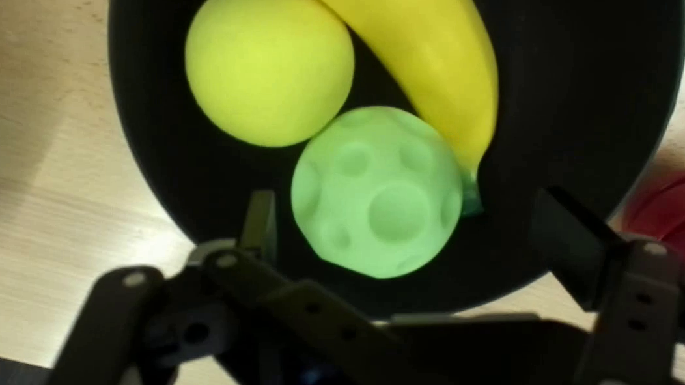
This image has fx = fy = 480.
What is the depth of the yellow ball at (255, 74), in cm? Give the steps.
Physical size ≈ 5.1 cm
Endpoints: (214, 124), (318, 0)
Size in the image = √((318 − 214)² + (124 − 0)²) = 162 px
Distance = focal length × physical size / size in the image = 480 × 5.1 / 162 = 15.1 cm
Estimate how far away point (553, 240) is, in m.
0.144
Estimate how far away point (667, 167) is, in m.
0.221
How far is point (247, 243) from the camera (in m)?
0.121
